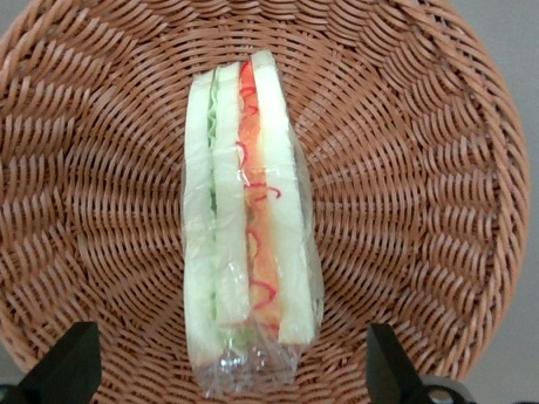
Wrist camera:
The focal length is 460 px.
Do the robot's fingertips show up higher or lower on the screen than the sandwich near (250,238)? lower
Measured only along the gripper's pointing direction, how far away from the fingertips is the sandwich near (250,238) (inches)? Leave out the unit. 0.6
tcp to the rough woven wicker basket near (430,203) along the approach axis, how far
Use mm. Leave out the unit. 108
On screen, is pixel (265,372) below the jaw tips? yes
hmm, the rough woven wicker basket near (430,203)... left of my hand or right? right
